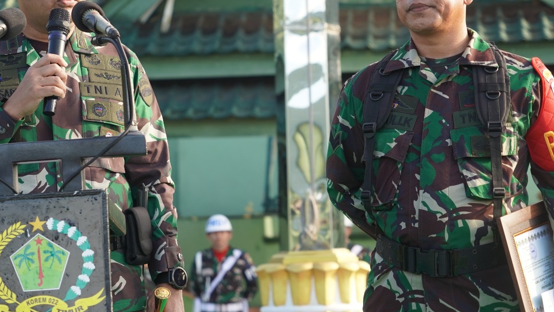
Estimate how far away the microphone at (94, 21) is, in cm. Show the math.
Opposite edges: (72, 19), (118, 30)
True size across the line of sight ≈ 14.8 cm
Apparent size = √((118 − 72)² + (30 − 19)²) = 47 px
Focal length ≈ 1110 px
Distance = focal length × true size / apparent size = 1110 × 14.8 / 47 = 349.5 cm
